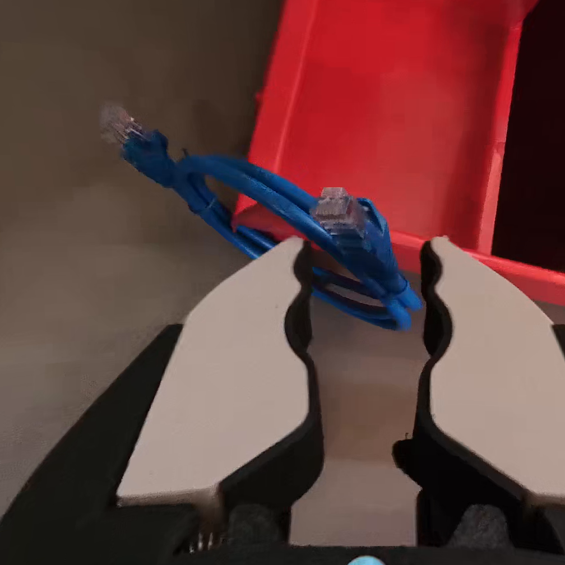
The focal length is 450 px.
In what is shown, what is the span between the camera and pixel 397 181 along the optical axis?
10.36 inches

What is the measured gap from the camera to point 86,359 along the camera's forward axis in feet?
0.796

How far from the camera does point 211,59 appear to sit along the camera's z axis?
10.54 inches

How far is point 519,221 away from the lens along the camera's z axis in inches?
8.75

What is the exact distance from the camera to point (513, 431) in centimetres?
6.6

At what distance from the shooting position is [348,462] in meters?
0.241

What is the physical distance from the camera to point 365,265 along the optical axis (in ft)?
0.458

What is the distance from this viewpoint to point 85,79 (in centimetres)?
26.2
